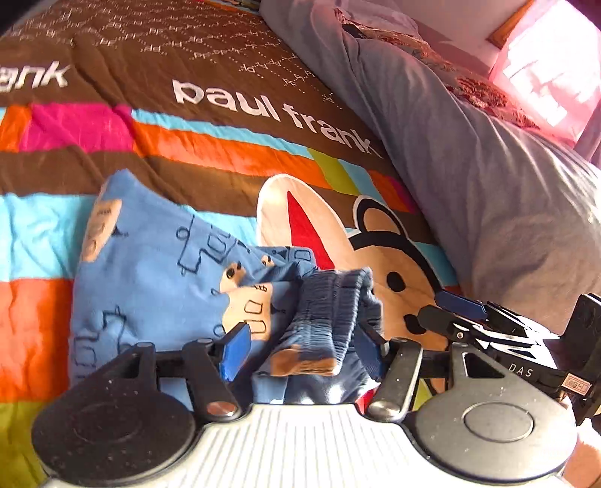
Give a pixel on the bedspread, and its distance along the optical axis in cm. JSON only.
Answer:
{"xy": [225, 161], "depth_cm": 30.1}

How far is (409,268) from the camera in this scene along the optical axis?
39.7 centimetres

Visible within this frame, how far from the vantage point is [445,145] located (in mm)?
400

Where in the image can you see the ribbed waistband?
[330,311]

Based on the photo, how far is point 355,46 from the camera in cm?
56.3

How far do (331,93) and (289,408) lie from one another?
2.261 ft

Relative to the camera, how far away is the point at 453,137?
38.7 cm

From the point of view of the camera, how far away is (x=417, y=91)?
44.2cm

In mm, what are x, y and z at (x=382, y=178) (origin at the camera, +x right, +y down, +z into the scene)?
(147, -155, 493)

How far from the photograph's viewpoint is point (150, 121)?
26.5 centimetres

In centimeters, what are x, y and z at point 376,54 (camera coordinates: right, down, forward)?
(17.3, -49.0, 51.2)

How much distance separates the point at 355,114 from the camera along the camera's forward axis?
0.577 meters

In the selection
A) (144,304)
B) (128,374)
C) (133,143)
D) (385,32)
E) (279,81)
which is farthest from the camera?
(385,32)

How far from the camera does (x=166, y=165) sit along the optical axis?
0.251m

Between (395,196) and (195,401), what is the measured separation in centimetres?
49.1

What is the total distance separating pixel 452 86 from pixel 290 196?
52.0 cm

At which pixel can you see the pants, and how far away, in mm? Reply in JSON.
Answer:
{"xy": [157, 271], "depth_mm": 160}

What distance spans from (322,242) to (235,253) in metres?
0.148

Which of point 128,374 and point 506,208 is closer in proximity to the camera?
point 128,374

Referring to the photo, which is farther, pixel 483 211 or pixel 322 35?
pixel 322 35
